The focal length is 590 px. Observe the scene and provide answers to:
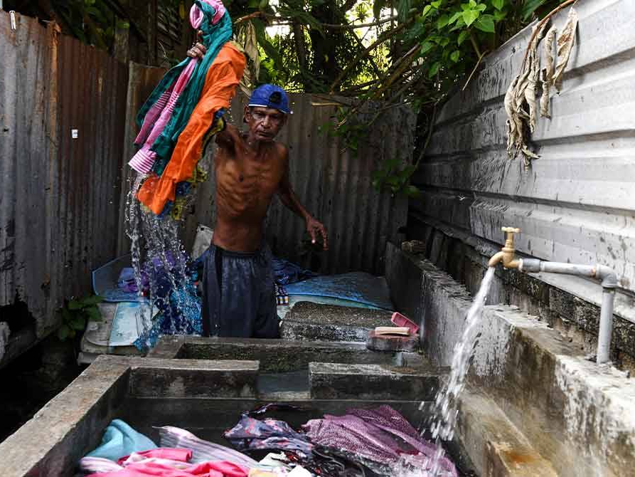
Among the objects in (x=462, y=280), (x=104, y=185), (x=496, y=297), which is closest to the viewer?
(x=496, y=297)

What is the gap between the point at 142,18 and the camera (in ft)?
23.0

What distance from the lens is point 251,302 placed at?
4770 mm

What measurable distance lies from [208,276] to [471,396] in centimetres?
246

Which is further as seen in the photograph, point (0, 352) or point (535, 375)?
point (0, 352)

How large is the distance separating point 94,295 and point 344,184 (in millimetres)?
2891

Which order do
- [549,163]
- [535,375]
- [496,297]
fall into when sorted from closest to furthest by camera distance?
1. [535,375]
2. [549,163]
3. [496,297]

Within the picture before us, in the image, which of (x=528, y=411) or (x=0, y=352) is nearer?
(x=528, y=411)

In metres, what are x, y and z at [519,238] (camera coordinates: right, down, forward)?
(1.12, 0.00, 3.27)

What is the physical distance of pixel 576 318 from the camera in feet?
8.39

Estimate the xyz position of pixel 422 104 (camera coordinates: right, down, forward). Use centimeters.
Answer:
(105, -134, 590)

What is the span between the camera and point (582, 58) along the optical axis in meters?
2.59

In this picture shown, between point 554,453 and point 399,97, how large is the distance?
4.73 meters

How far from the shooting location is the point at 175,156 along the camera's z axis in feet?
13.1

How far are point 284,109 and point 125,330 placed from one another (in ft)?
7.83

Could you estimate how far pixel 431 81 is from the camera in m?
5.78

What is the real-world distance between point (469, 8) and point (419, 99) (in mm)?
2300

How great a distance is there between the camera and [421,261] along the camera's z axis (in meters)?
5.22

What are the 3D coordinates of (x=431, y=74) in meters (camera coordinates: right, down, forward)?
(0.83, -1.18, 4.26)

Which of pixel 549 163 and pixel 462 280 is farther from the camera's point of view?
pixel 462 280

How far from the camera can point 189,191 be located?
4.24m

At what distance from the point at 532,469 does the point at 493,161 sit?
2.18 meters

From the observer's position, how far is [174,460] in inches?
101
